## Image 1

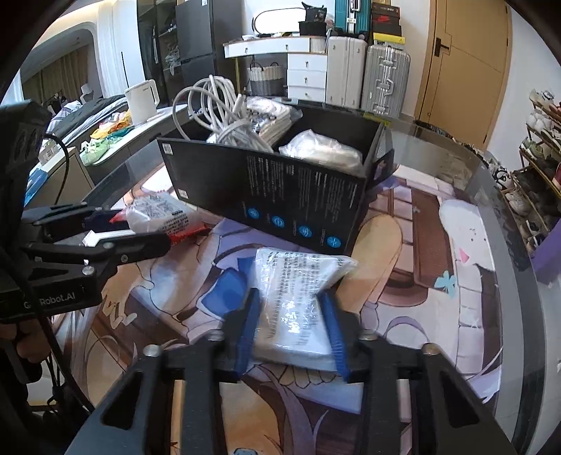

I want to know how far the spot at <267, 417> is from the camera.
around 0.090 metres
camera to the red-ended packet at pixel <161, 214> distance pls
around 0.138 metres
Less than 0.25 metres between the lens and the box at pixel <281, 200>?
yes
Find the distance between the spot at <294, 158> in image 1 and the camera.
around 0.112 metres
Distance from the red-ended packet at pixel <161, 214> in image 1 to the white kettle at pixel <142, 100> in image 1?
around 1.080 metres
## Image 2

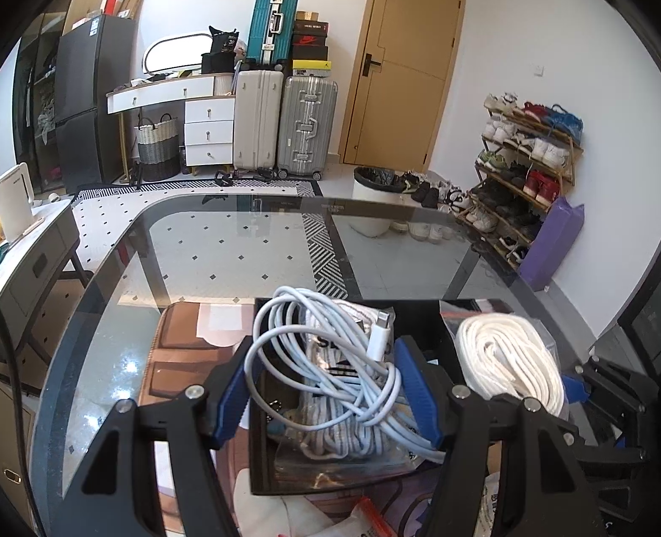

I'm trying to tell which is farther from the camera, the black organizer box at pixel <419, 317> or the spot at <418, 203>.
the spot at <418, 203>
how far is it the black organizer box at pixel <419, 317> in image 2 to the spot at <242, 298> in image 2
around 0.178 metres
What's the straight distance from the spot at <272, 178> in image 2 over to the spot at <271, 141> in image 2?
around 0.261 metres
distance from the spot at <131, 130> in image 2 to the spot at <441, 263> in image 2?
around 2.275 metres
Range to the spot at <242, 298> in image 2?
around 0.262 metres
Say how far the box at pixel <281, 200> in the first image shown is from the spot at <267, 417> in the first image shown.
around 0.135 metres
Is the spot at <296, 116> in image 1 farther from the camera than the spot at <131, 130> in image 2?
no
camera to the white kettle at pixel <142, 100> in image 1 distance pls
around 0.688 metres
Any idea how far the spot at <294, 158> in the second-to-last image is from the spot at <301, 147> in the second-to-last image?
around 0.039 metres
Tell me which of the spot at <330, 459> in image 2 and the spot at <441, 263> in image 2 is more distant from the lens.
the spot at <441, 263> in image 2
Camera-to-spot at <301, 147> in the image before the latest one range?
around 0.144 metres
